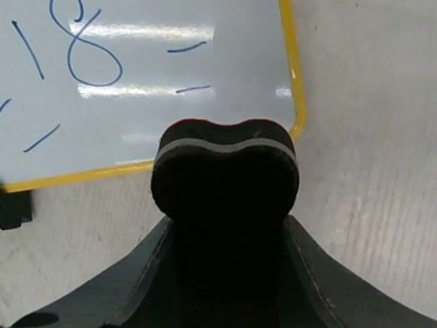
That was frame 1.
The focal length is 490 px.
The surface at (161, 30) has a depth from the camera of 23.0 centimeters.
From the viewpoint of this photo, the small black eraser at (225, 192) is 13.0 centimeters away.
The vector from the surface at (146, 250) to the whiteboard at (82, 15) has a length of 15.2 centimeters.
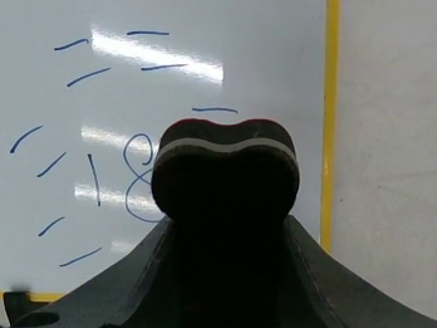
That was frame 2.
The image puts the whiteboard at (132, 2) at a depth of 23.5 centimeters.
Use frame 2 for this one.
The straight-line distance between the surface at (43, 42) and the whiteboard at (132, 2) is 5.0 centimeters.
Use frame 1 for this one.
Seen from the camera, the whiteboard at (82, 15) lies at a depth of 22.7 centimeters.
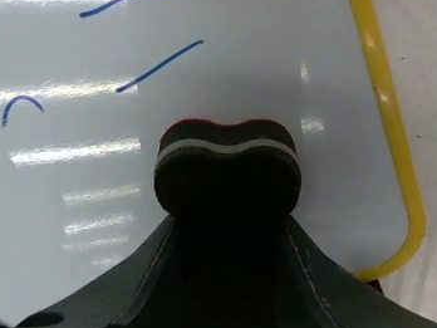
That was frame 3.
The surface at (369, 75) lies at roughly 20.2 centimeters from the camera.
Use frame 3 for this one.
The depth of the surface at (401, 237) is 18.8 centimeters.
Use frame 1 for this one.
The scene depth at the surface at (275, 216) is 13.3 centimeters.
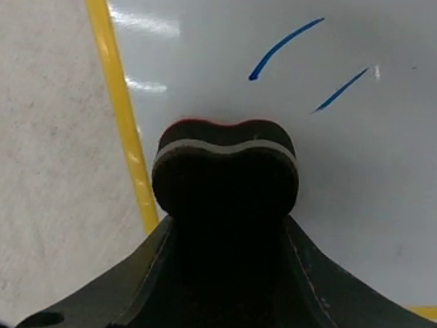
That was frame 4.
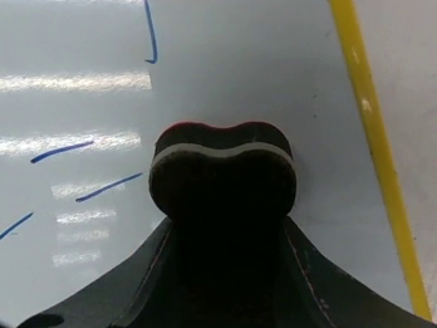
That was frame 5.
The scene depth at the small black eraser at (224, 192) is 13.3 centimeters.
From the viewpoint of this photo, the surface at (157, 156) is 13.8 centimeters away.
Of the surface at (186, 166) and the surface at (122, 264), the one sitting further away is the surface at (186, 166).
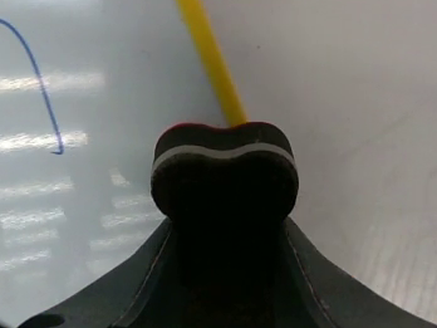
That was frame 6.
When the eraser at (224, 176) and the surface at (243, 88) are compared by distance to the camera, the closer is the eraser at (224, 176).
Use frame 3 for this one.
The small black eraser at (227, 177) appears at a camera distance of 12.9 centimeters.
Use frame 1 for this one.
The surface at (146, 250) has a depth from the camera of 11.2 centimeters.
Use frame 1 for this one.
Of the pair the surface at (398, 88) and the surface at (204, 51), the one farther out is the surface at (398, 88).
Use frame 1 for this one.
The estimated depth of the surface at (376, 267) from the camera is 27.6 centimeters.
